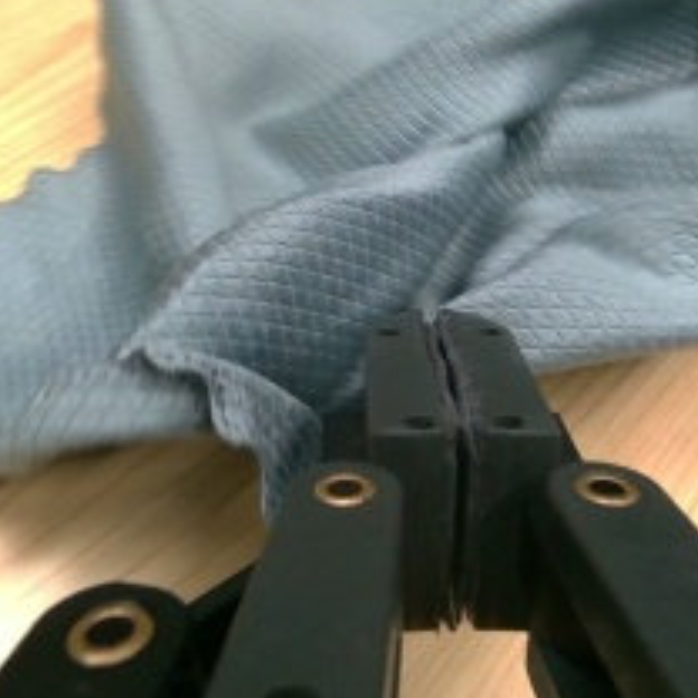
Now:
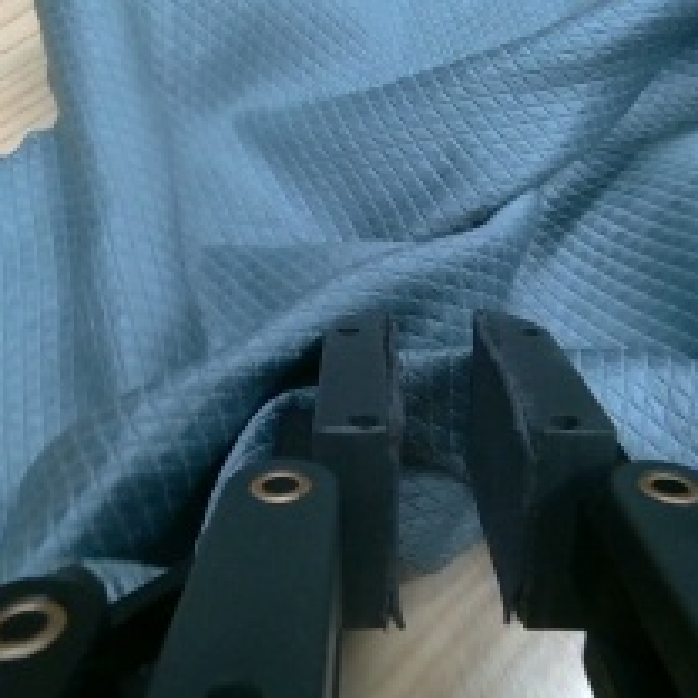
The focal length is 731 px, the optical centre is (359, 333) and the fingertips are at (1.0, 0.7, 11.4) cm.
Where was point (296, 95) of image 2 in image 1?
[300, 105]
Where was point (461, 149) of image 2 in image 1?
[435, 109]
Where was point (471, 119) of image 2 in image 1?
[440, 86]
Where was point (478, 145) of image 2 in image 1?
[448, 105]
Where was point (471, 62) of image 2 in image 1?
[435, 40]
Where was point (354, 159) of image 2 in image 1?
[349, 133]
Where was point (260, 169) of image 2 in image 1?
[275, 162]
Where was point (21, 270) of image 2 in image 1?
[99, 256]
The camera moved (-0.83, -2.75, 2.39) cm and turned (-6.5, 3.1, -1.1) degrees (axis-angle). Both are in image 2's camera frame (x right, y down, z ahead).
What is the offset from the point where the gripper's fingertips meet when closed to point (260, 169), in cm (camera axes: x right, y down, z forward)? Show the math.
Same point in image 1: (275, 162)
Lens distortion: small
Without the rotation = (275, 162) rotated by (6.5, -3.1, 1.1) degrees = (235, 68)
Parallax in y = 68 - 169 = -101 px
Pixels from centre = 68 - 333 = -265 px
Depth = (focal length * move down - pixels from centre * move ahead) / parallax = (731 * (-2.75) - (-265) * 2.39) / (-101) = (-2010.25 - (-633.35)) / (-101) = -1376.9 / (-101) = 13.6 cm
Right of the camera = (x - centre x) * depth / focal length = (260 - 359) * 13.6 / 731 = -1.8 cm
Down from the camera = (y - centre y) * depth / focal length = (169 - 333) * 13.6 / 731 = -3.1 cm
From the fingertips = (right, down, depth) - fingertips = (-1.8, -3.1, 13.6) - (1.0, 0.7, 11.4) = (-2.8, -3.8, 2.2) cm
Between the fingers? no
